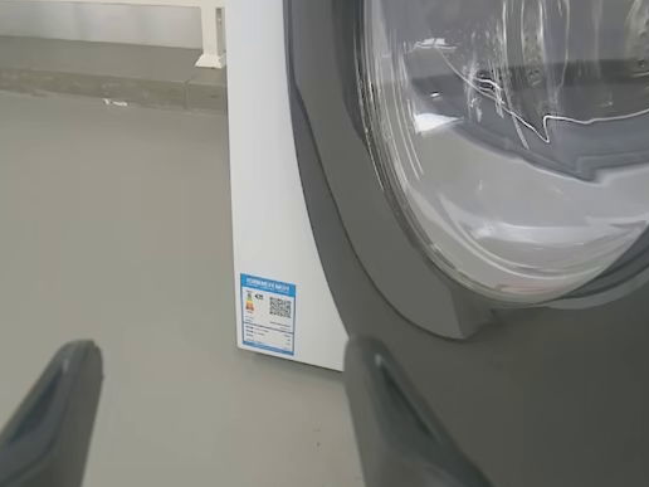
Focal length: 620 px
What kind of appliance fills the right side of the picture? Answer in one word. Washer
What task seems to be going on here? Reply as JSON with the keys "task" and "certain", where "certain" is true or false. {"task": "moving an open gripper near a front-loading washing machine, perhaps to use it", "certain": false}
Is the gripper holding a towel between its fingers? No, it's empty.
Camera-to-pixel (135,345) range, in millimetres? 696mm
